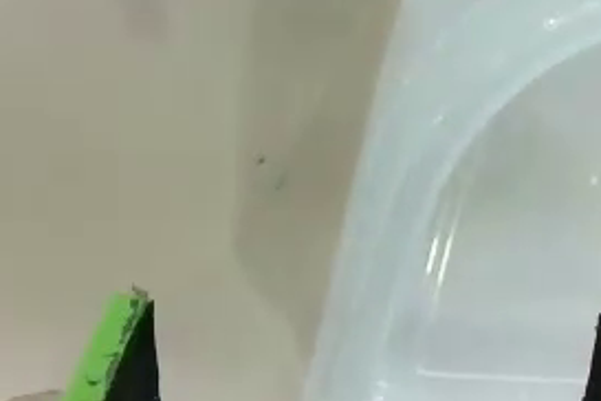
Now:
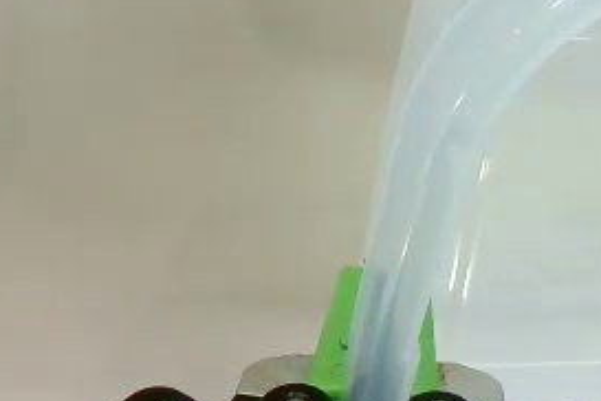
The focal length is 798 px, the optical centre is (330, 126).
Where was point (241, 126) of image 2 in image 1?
out of view
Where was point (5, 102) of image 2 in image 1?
out of view
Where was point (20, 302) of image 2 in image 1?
out of view
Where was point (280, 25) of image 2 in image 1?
out of view
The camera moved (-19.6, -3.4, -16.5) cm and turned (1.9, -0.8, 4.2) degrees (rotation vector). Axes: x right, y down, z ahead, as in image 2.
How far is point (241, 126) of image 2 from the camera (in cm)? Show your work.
Same point in image 1: out of view, so can't triangulate
Depth by eye ≈ 32.1 cm
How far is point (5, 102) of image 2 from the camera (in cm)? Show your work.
Same point in image 1: out of view, so can't triangulate
Depth by eye ≈ 30.5 cm
